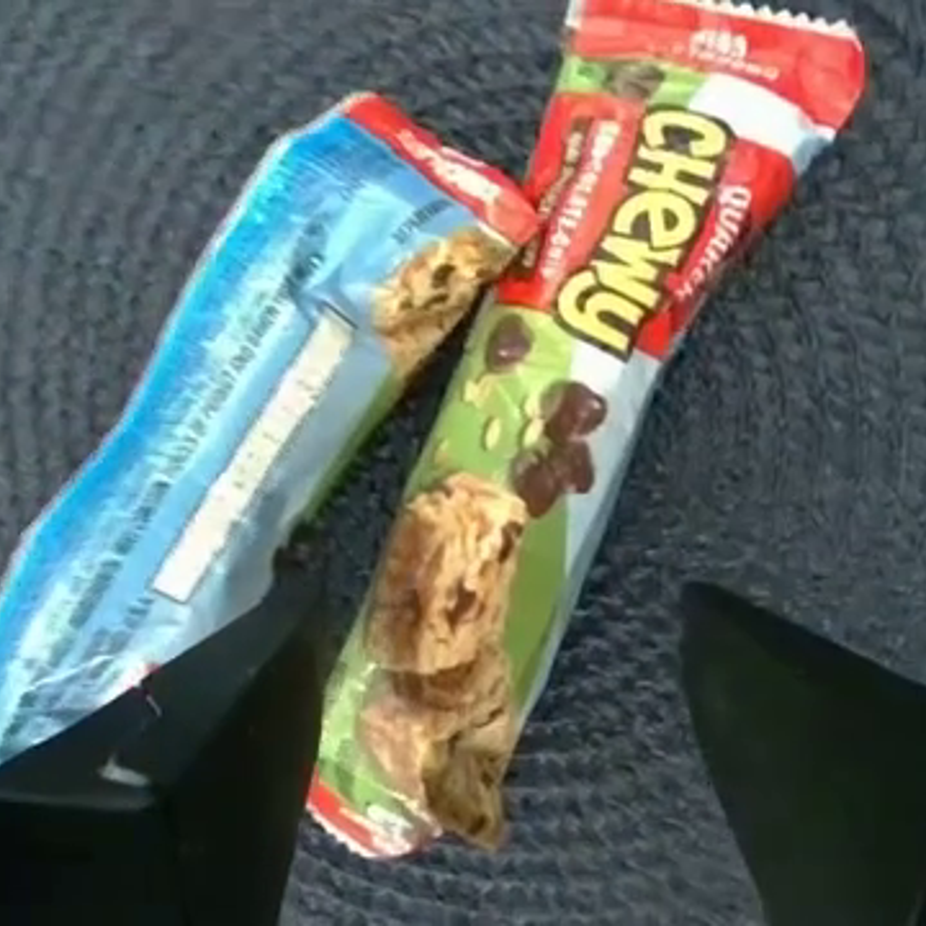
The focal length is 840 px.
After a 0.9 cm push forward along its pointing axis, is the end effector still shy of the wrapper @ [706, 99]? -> yes
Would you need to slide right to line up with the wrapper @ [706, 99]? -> yes
